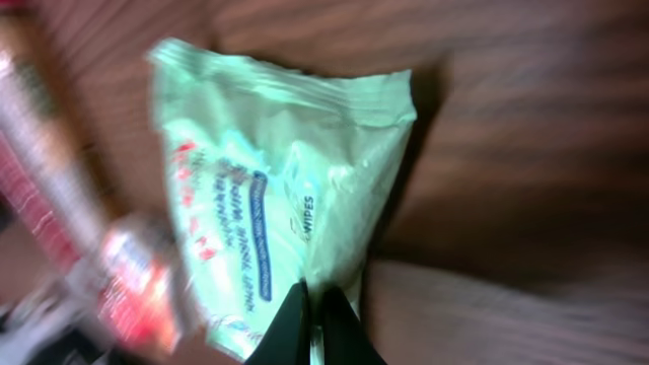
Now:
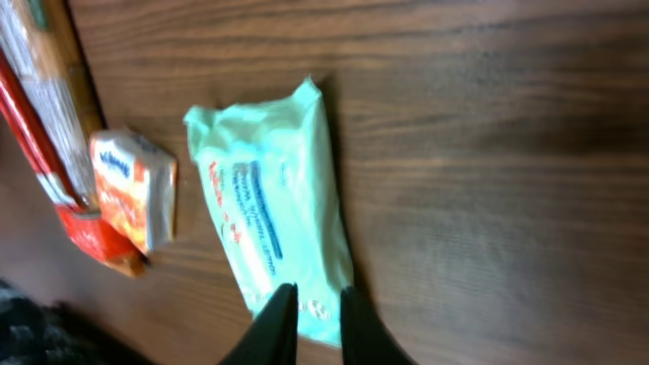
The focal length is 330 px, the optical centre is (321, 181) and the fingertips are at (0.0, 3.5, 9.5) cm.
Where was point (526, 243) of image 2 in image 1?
out of view
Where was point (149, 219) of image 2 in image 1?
[175, 313]
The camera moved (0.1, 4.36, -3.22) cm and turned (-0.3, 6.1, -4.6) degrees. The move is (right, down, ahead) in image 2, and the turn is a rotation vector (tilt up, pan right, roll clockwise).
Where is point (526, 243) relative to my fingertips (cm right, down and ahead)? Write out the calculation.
Same point in image 1: out of view, so can't triangulate
Estimated depth ≈ 11.7 cm
Right of the camera = (x - centre x) · depth / focal length = (526 - 321) · 11.7 / 330 = 7.3 cm
Down from the camera = (y - centre y) · depth / focal length = (243 - 181) · 11.7 / 330 = 2.2 cm
From the fingertips = (right, down, depth) - fingertips = (7.3, 2.2, 11.7) - (0.0, 3.5, 9.5) = (7.3, -1.3, 2.2) cm
Between the fingers? no
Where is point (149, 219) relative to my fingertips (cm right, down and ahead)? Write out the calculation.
Same point in image 1: (175, 313)
Lens distortion: small
With the camera's turn undone = (175, 313) rotated by (0.3, -6.1, 4.6) degrees = (120, 304)
Parallax in y = 304 - 219 = 85 px
Pixels from centre = 304 - 181 = 123 px
Depth = (focal length · move down - pixels from centre · move ahead) / parallax = (330 · 4.36 - 123 · (-3.22)) / 85 = (1438.8 - (-396.06)) / 85 = 1834.86 / 85 = 21.6 cm
Right of the camera = (x - centre x) · depth / focal length = (149 - 321) · 21.6 / 330 = -11.3 cm
Down from the camera = (y - centre y) · depth / focal length = (219 - 181) · 21.6 / 330 = 2.5 cm
From the fingertips = (right, down, depth) - fingertips = (-11.3, 2.5, 21.6) - (0.0, 3.5, 9.5) = (-11.3, -1.0, 12.1) cm
Between the fingers? no
